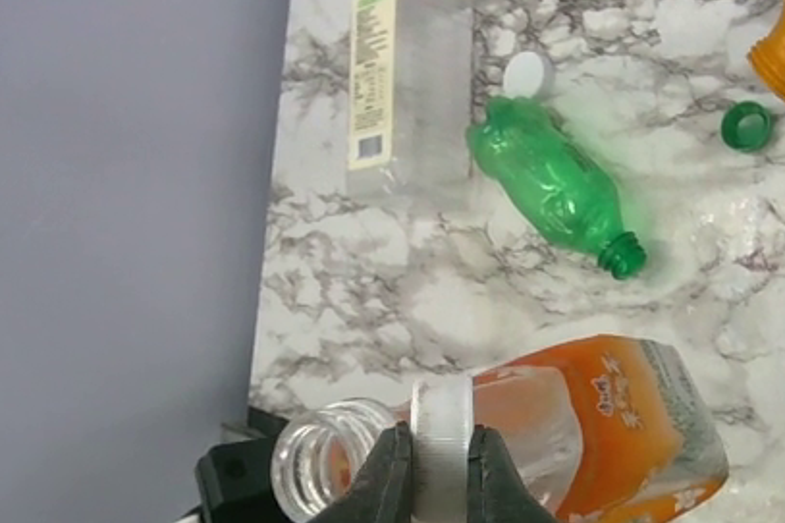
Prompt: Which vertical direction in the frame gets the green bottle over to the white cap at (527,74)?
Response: Up.

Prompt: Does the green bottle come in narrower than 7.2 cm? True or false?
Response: True.

